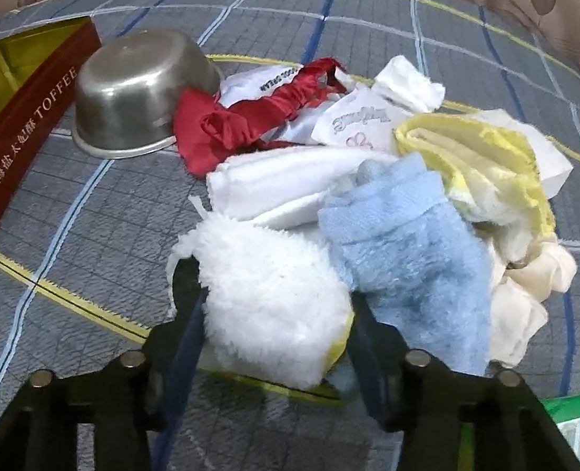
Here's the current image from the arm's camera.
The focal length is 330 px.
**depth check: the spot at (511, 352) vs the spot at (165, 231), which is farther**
The spot at (165, 231).

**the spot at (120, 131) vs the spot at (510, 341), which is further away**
The spot at (120, 131).

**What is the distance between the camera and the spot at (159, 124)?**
Roughly 187 mm.

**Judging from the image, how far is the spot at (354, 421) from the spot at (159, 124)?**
Roughly 199 mm.

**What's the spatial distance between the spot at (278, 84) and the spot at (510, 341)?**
Roughly 192 mm.

